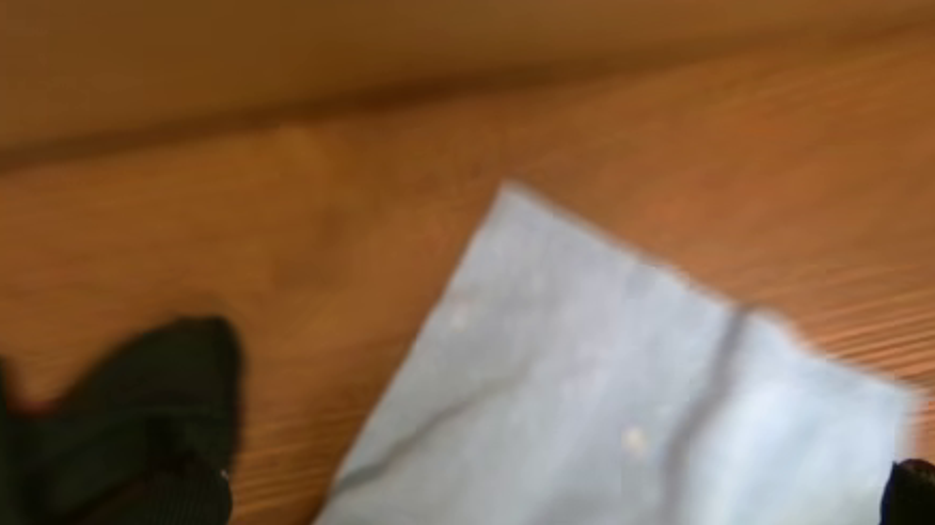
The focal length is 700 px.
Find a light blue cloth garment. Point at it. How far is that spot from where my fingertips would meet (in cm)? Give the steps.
Where the fingertips would meet: at (548, 486), depth ≈ 9.5 cm
Light blue cloth garment: at (617, 466), depth ≈ 28.0 cm
Forward = object depth - fingertip depth = 28.0 - 9.5 = 18.5 cm
Right of the fingertips ≈ 2.6 cm
Down from the fingertips ≈ 5.7 cm
Total distance = √(forward² + right² + down²) = √(18.5² + 2.6² + 5.7²) = 19.5 cm
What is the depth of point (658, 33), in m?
0.298
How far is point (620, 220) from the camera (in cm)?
31.4
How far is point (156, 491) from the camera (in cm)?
8.0
